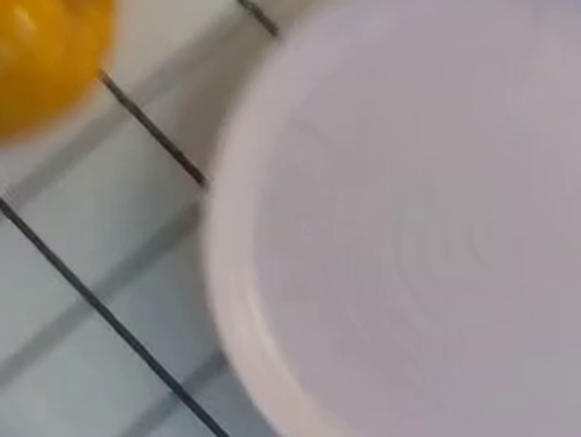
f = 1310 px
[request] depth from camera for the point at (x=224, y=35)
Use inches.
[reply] 15.5 in
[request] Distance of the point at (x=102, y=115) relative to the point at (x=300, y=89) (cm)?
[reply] 5.9 cm
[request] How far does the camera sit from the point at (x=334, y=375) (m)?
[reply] 0.376 m
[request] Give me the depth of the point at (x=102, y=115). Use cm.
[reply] 38.9 cm
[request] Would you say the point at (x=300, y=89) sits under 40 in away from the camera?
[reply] Yes
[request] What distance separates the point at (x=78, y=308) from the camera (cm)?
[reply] 38.2 cm
